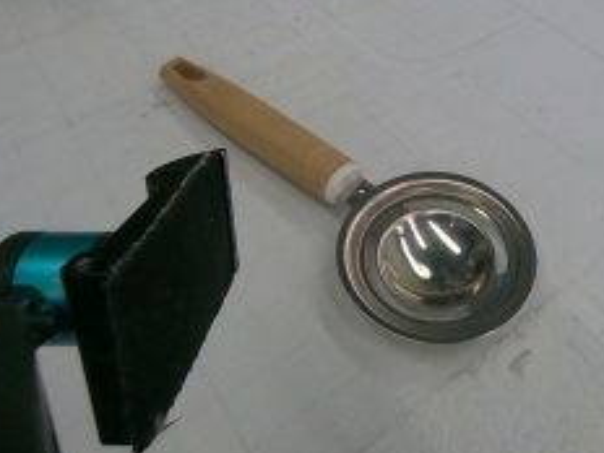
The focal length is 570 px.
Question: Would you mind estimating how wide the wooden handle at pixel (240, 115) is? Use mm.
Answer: 20

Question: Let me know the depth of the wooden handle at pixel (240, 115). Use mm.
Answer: 243

